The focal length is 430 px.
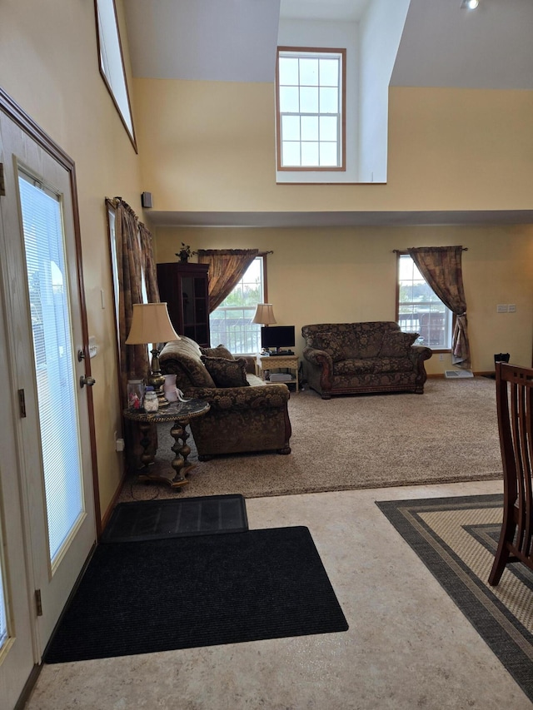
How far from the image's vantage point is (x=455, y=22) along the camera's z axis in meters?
4.76

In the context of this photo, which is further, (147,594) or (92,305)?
(92,305)

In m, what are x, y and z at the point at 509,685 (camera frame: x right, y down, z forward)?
(0.84, 1.14, 1.50)

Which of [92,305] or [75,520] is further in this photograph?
[92,305]

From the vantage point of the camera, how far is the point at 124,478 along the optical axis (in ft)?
10.8

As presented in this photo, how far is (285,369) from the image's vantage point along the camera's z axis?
673 centimetres

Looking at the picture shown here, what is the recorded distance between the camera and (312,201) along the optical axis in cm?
523

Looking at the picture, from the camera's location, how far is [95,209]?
9.07 ft

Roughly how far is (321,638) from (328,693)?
24 centimetres

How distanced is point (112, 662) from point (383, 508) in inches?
69.0

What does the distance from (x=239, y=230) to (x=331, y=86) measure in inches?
97.3

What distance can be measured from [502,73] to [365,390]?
4.16 metres

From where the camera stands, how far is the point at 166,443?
4.17 metres

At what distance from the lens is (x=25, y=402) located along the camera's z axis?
61.1 inches

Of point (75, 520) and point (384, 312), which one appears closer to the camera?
point (75, 520)

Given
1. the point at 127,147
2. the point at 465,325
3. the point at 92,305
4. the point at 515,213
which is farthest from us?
the point at 465,325

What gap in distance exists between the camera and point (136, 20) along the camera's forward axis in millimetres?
4391

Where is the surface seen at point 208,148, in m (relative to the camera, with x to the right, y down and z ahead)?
(-0.67, -2.37, 4.99)

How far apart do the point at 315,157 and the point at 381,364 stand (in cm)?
322

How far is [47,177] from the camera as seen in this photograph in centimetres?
186

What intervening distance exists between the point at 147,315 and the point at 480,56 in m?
4.94

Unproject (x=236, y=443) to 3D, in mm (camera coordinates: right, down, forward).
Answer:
(-253, 735, 3613)

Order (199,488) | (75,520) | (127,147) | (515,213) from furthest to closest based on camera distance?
(515,213) > (127,147) > (199,488) > (75,520)
